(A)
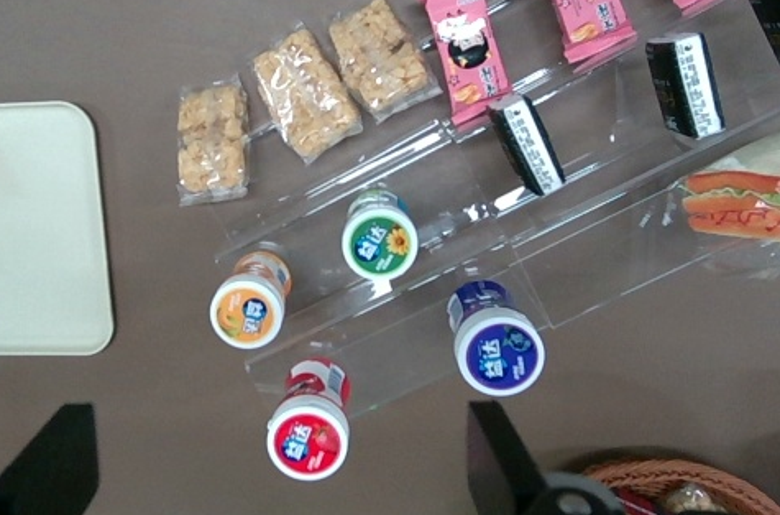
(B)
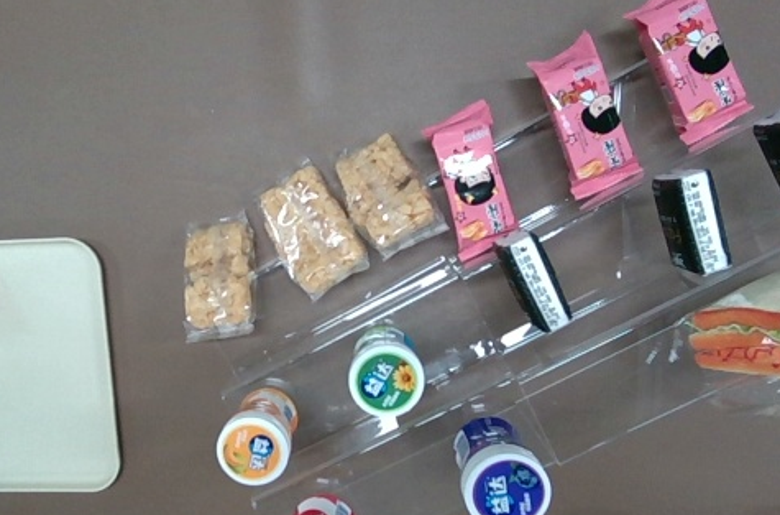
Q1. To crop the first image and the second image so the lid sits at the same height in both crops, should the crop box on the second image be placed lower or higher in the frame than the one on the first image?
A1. lower

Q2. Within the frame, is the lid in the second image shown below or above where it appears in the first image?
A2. below

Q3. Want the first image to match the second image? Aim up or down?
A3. up

